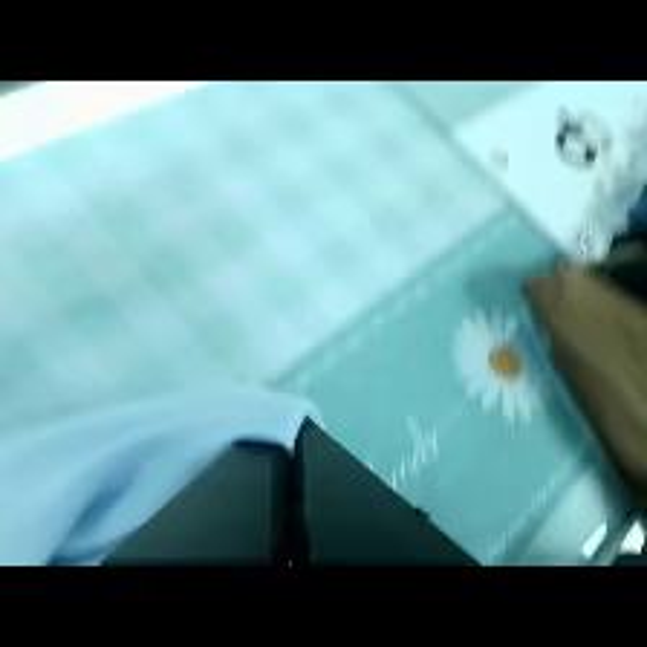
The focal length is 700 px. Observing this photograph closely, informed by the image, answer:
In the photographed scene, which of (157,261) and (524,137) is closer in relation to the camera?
(157,261)

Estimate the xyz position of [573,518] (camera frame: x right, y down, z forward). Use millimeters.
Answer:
(244, 165, 623)

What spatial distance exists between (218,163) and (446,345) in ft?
0.879

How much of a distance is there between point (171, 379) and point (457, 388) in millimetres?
258

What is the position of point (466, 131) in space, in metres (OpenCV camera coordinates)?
(0.185, -0.229, 0.779)

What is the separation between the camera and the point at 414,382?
24.10 inches

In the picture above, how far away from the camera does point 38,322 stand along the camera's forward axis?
1.707ft

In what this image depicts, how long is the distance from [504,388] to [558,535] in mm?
138

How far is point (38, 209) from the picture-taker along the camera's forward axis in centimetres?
55.6

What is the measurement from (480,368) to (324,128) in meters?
0.285

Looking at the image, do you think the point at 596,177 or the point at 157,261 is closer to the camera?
the point at 157,261

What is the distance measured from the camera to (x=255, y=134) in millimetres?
666

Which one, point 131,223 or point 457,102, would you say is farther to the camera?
point 457,102

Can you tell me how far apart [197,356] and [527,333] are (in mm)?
333

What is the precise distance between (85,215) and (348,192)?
25.0 cm

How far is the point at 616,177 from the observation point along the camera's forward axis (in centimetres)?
83.6

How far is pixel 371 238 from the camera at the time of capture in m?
0.660

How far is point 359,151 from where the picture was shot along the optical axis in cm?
70.4

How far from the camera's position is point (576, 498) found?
63.2 cm

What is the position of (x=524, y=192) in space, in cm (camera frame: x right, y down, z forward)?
(24.6, -15.8, 76.7)

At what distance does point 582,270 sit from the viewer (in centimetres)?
70.6
